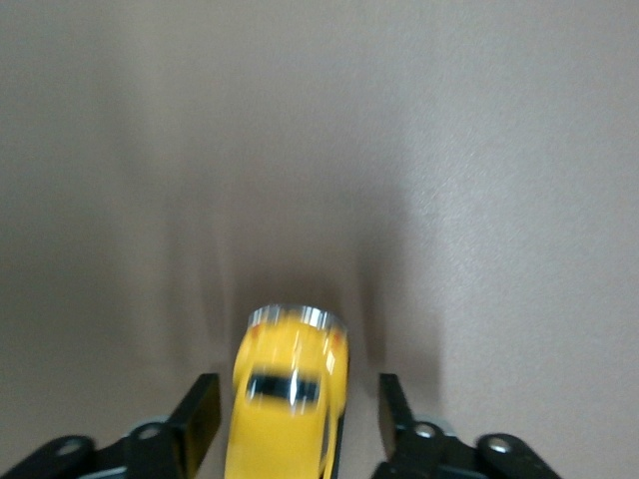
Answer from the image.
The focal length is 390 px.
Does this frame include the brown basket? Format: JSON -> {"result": false}
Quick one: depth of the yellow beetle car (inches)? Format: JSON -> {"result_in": 5.0}
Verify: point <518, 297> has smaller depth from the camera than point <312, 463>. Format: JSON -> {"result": false}
